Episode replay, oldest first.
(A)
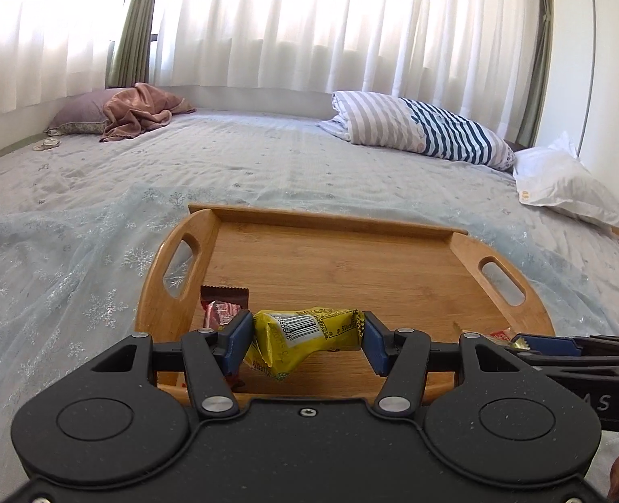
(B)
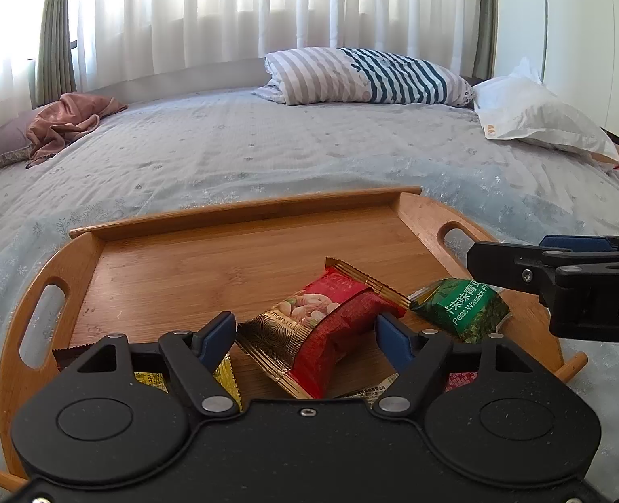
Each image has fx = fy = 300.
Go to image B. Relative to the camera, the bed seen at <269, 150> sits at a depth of 486 mm.
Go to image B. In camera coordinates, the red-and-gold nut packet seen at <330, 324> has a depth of 134 mm.
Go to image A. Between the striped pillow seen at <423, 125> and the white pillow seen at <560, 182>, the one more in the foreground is the white pillow.
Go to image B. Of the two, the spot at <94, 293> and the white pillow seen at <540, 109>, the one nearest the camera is the spot at <94, 293>.
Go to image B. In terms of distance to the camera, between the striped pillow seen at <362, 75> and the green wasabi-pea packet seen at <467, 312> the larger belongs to the striped pillow.
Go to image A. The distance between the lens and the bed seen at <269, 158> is 666 mm.
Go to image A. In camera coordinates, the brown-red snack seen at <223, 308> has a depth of 207 mm.
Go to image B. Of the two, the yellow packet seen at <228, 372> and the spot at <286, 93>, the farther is the spot at <286, 93>.
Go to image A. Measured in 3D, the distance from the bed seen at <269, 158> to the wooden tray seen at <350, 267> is 448 mm.
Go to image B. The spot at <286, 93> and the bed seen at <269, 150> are 502 mm apart.
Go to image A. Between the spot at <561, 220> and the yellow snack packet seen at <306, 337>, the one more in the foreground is the yellow snack packet seen at <306, 337>.
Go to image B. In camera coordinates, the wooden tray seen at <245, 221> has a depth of 277 mm.
